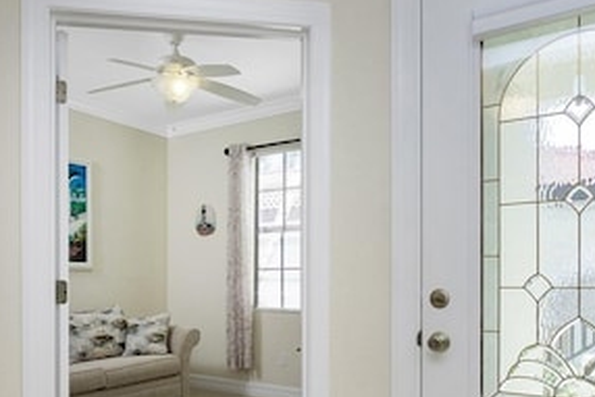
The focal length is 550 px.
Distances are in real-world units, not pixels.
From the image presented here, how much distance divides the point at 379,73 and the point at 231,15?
22.6 inches

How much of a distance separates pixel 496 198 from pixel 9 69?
1.66 metres

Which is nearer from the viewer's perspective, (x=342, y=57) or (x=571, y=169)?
(x=571, y=169)

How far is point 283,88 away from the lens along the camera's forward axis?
5157 mm

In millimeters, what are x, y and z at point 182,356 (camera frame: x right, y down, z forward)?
(-1063, 1453, 4797)

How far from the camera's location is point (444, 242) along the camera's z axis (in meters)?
1.84

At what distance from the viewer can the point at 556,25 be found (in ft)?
5.91

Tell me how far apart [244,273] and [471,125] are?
12.6ft

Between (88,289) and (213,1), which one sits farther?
(88,289)

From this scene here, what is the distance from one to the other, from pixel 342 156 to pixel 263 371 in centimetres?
370

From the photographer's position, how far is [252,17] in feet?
6.98

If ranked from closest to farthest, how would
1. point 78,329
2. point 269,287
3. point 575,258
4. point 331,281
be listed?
1. point 575,258
2. point 331,281
3. point 78,329
4. point 269,287

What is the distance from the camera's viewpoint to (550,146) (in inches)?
69.4

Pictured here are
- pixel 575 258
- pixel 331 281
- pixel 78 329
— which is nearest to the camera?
pixel 575 258

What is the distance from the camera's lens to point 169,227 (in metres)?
6.05

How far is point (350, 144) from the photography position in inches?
81.2

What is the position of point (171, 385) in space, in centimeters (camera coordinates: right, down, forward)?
(-112, 167, 462)

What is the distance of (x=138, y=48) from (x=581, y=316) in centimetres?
344

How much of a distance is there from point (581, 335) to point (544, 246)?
28 centimetres

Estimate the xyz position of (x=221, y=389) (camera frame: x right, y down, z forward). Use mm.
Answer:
(-788, 1979, 5391)

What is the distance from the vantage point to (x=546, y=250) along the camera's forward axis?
5.66 ft

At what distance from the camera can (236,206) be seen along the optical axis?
18.1 feet

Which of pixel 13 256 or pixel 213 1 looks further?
pixel 213 1
